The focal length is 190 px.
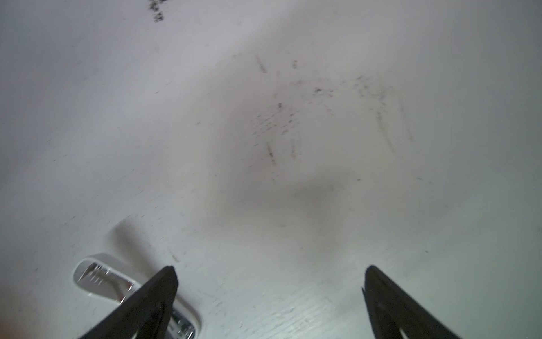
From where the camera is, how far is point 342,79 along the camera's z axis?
171mm

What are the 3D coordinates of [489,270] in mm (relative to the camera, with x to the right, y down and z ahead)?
(153, 68, 132)

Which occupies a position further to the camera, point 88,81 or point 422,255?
point 88,81

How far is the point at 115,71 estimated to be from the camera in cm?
22.3

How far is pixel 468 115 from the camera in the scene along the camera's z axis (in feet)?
0.485

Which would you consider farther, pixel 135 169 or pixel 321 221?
pixel 135 169

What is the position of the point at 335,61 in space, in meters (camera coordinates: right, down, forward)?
(0.059, -0.090, 0.174)

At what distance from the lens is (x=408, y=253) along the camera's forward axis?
0.468ft

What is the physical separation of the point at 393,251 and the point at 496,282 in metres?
0.065

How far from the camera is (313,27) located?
0.601ft

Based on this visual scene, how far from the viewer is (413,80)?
0.522 ft

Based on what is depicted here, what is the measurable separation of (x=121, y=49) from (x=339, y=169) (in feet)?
0.913

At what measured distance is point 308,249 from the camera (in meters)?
0.156

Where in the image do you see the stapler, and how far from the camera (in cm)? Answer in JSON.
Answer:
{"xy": [96, 275], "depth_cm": 15.7}

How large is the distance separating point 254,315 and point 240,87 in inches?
7.53

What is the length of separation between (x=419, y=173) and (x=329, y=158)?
6.9cm

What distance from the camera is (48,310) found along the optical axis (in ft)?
0.636

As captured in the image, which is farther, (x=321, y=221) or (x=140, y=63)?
(x=140, y=63)
